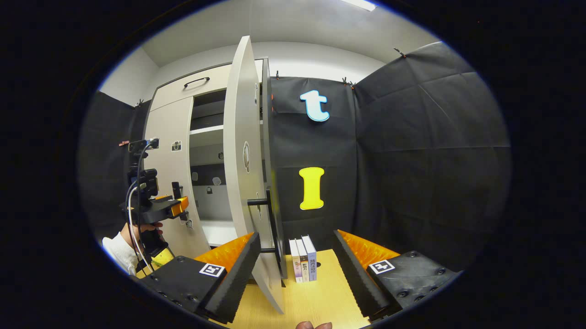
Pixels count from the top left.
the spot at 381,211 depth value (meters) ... 0.289
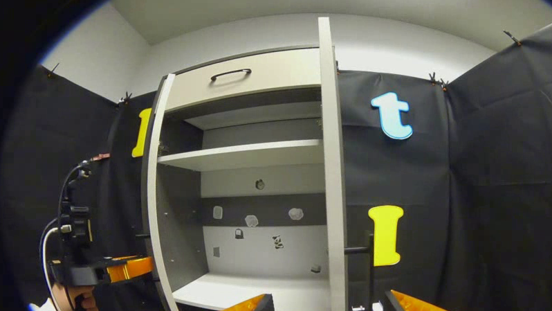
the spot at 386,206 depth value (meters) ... 0.346
